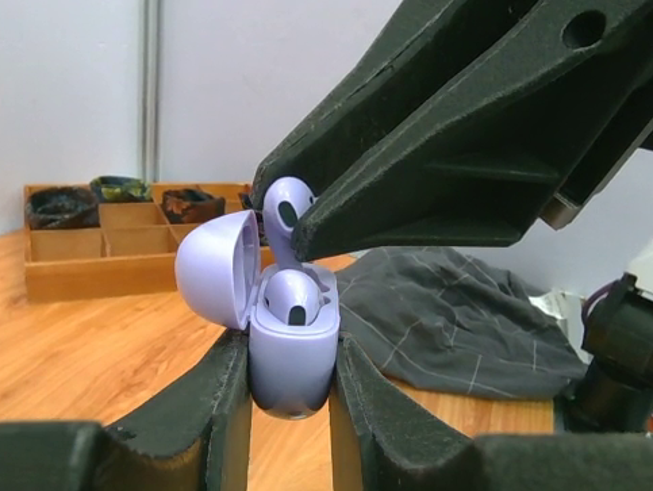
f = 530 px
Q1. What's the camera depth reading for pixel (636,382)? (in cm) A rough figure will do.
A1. roughly 47 centimetres

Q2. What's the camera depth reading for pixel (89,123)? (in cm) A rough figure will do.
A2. roughly 83 centimetres

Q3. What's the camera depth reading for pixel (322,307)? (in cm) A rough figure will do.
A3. roughly 12 centimetres

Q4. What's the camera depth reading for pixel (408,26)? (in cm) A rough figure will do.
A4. roughly 14 centimetres

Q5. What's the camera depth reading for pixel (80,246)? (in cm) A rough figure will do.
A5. roughly 63 centimetres

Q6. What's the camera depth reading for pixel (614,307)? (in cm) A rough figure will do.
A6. roughly 46 centimetres

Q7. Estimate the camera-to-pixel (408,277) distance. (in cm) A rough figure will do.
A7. roughly 63 centimetres

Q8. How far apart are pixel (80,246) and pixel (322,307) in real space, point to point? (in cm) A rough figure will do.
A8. roughly 59 centimetres

